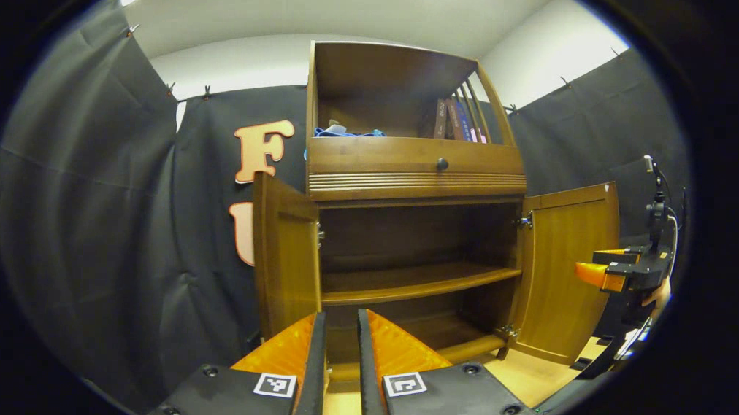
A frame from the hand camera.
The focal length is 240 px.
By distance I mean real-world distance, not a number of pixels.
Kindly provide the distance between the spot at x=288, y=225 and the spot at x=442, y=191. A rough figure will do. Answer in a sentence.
The distance separating the spot at x=288, y=225 and the spot at x=442, y=191 is roughly 35 centimetres.
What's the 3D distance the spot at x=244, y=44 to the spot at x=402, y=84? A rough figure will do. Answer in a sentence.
The estimated distance from the spot at x=402, y=84 to the spot at x=244, y=44 is 192 centimetres.
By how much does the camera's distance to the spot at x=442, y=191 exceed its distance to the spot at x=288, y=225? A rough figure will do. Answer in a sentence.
Measured from the camera, the spot at x=442, y=191 sits behind the spot at x=288, y=225 by 25 centimetres.
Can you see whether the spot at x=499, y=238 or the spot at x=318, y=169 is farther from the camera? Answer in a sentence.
Comparing the spot at x=499, y=238 with the spot at x=318, y=169, the object at greater depth is the spot at x=499, y=238.
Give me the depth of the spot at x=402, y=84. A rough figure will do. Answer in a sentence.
Along the camera's viewing axis, the spot at x=402, y=84 is 82 centimetres out.
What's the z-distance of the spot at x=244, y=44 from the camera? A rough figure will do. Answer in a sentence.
The distance from the camera to the spot at x=244, y=44 is 149 centimetres.
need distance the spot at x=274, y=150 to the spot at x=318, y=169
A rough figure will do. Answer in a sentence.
The spot at x=274, y=150 and the spot at x=318, y=169 are 57 centimetres apart.
